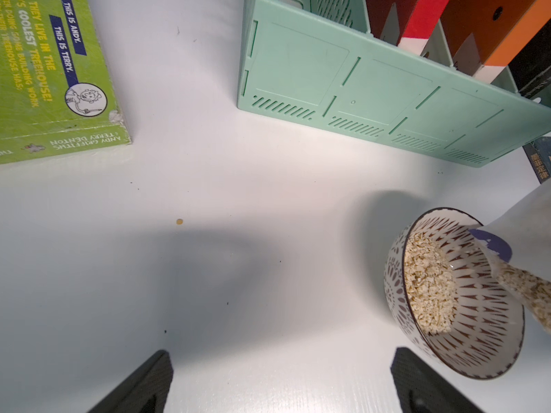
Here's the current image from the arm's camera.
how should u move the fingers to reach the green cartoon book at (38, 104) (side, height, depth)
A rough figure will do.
15cm left; 8cm up; 10cm forward
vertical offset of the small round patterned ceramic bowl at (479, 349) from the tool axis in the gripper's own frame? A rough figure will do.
7cm down
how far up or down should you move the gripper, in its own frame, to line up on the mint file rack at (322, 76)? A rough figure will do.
10cm up
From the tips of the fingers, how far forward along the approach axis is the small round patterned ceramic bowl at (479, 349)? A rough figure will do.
approximately 5cm
